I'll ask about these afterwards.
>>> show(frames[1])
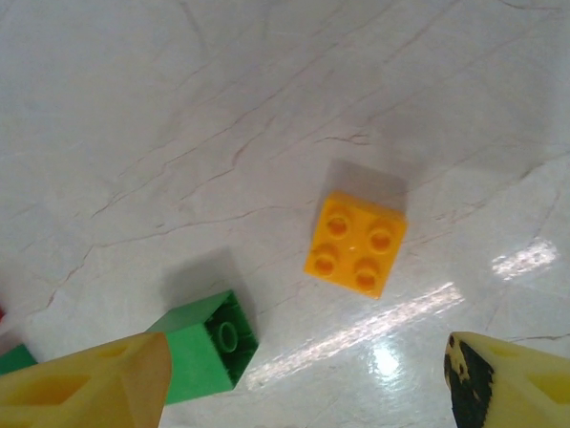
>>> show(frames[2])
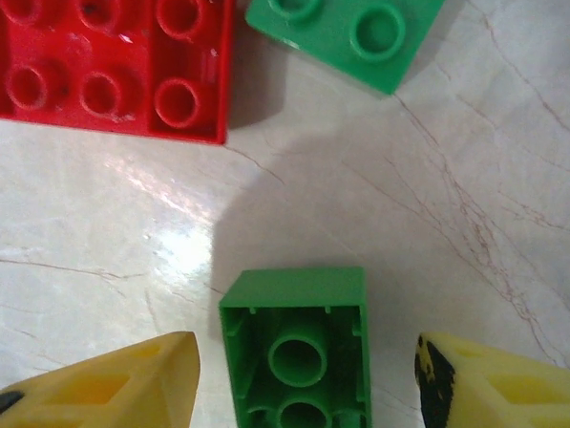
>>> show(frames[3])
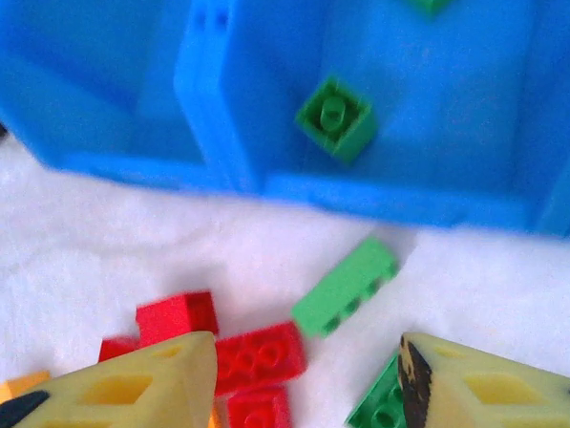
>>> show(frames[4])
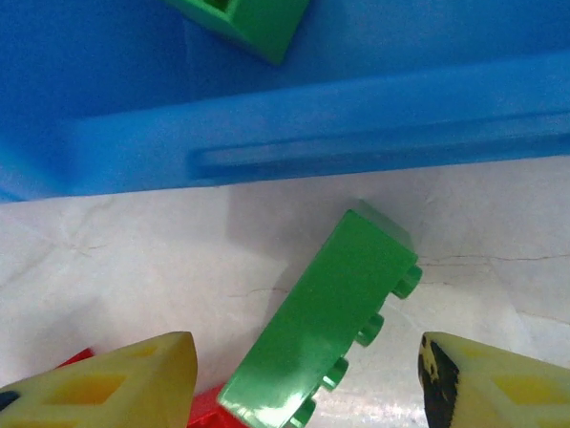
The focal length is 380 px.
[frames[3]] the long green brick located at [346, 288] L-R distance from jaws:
right 2.3 cm
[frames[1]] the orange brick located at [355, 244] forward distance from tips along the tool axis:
5.2 cm
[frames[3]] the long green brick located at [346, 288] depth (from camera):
20.4 cm
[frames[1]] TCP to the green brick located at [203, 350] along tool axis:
4.2 cm
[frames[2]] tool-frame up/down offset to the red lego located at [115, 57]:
up 6.7 cm
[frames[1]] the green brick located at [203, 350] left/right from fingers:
left 4.1 cm
